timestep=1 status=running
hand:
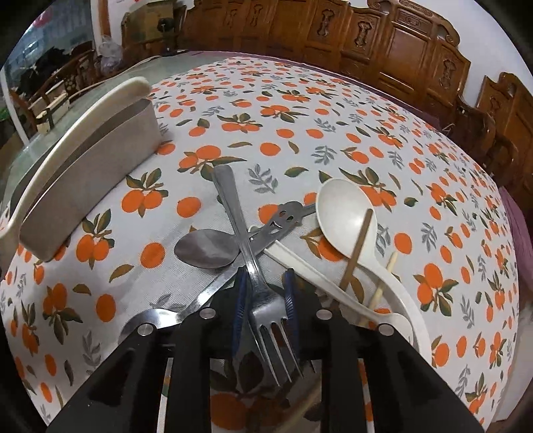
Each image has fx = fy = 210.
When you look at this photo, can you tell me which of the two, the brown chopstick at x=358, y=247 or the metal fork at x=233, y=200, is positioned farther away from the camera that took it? the metal fork
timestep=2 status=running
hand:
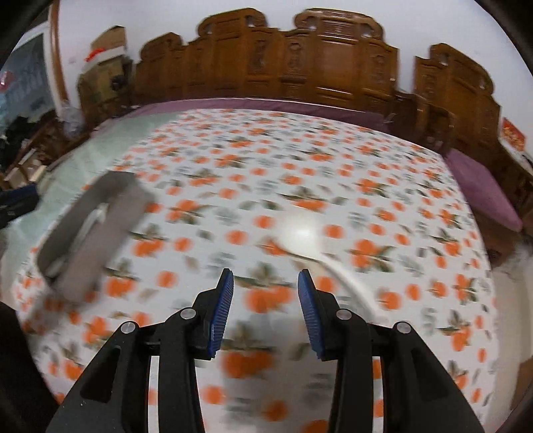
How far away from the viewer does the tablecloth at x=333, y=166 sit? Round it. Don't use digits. thirty-four centimetres
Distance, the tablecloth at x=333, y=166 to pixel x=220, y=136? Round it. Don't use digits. twenty-six centimetres
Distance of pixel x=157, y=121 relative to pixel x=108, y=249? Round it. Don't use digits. fifty-eight centimetres
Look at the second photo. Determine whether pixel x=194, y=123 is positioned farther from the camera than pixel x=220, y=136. yes
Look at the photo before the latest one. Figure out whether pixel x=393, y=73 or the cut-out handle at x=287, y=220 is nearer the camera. the cut-out handle at x=287, y=220
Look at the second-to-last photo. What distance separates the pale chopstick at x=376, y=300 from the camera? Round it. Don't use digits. twelve centimetres
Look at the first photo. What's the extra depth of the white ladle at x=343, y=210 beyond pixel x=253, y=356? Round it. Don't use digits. four centimetres
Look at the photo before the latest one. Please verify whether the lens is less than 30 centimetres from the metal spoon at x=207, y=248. yes
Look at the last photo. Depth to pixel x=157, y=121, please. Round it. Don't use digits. fifty-nine centimetres
